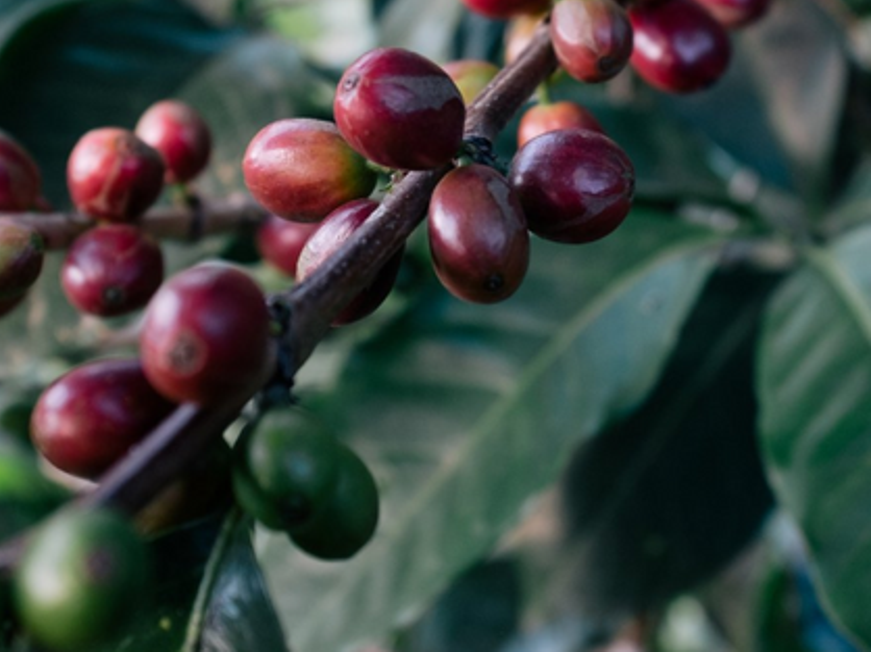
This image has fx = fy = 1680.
Input: What's the distance to the coffee cherry at (207, 334) from the camera position?
Output: approx. 16.7 cm
Input: Check whether the distance from the camera to the surface at (101, 421) is below 10 cm. Write 1 for yes and 0 for no.
Output: 0
Input: Can you measure the surface at (480, 192) to the coffee cherry at (207, 334)?
Output: approx. 3.6 cm
Input: Report the depth value at the surface at (371, 253).
Output: approx. 18.2 cm
Input: If I'm looking through this camera, how far away is the surface at (176, 459)?
Output: approx. 16.8 cm
Input: Could you work out the distance between the surface at (101, 421) and the surface at (371, 253)?
Output: approx. 3.4 cm
Input: In this picture, how far from the camera is the surface at (480, 192)?
Output: approx. 18.5 cm
